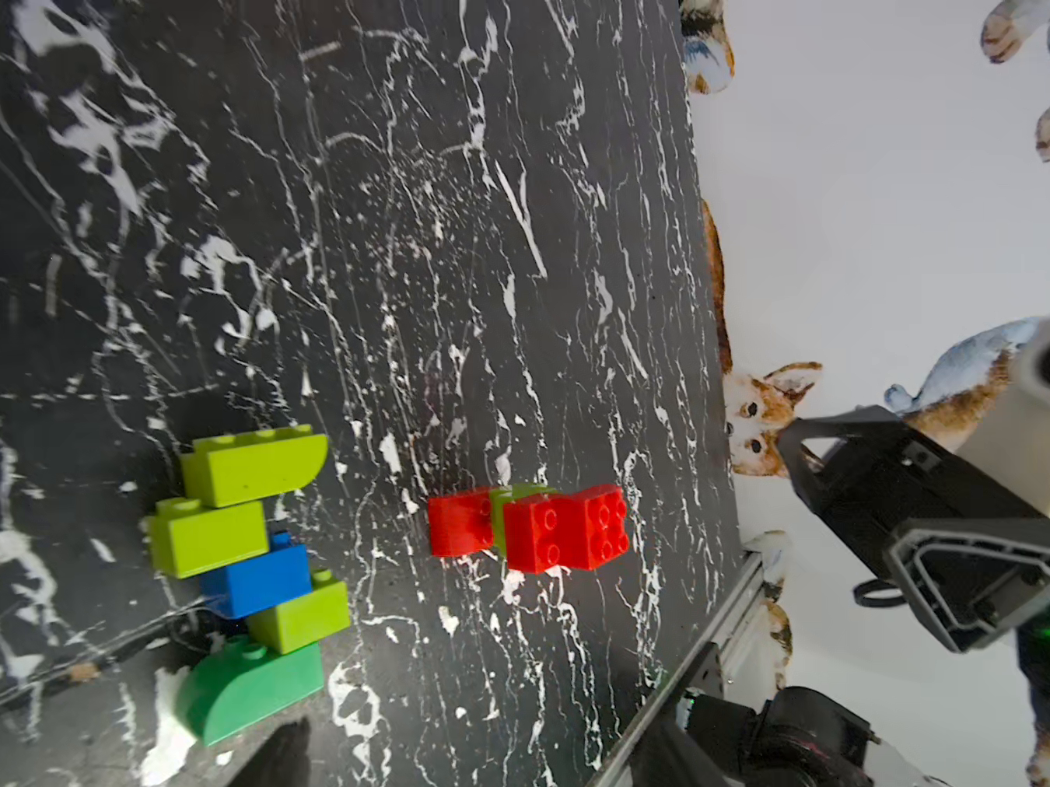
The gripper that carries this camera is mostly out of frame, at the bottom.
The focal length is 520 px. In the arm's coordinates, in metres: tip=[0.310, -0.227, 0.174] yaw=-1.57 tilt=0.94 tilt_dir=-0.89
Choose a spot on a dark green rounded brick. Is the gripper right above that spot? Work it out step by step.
Dark green rounded brick: pixel (251, 687)
Going straight down, the gripper lands at: (182, 615)
Error right in the picture ≈ 0.014 m
Error up in the picture ≈ -0.022 m
Picture right, in the arm's axes = (cos(yaw), sin(yaw)) = (cos(-1.57), sin(-1.57)) = (0.001, -1.000)
Picture up, in the arm's axes = (-sin(yaw), cos(yaw)) = (1.000, 0.001)
Move = error right · picture right + error up · picture up = 0.014 · (0.001, -1.000) + (-0.022) · (1.000, 0.001) = (-0.022, -0.014) m
Goal = tip + move = (0.310, -0.227) + (-0.022, -0.014) = (0.288, -0.241) m
Length of the move = √((-0.022)² + (-0.014)²) = 0.026 m
Lined up (within 0.02 m)? 0.026 ≥ 0.02, so no
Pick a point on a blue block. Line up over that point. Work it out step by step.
Blue block: pixel (255, 578)
Going straight down, the gripper lands at: (182, 615)
Error right in the picture ≈ 0.014 m
Error up in the picture ≈ 0.015 m
Picture right, in the arm's axes = (cos(yaw), sin(yaw)) = (cos(-1.57), sin(-1.57)) = (0.001, -1.000)
Picture up, in the arm's axes = (-sin(yaw), cos(yaw)) = (1.000, 0.001)
Move = error right · picture right + error up · picture up = 0.014 · (0.001, -1.000) + 0.015 · (1.000, 0.001) = (0.015, -0.014) m
Goal = tip + move = (0.310, -0.227) + (0.015, -0.014) = (0.325, -0.241) m
Length of the move = √(0.015² + (-0.014)²) = 0.021 m
Lined up before the move (within 0.02 m)? 0.021 ≥ 0.02, so no
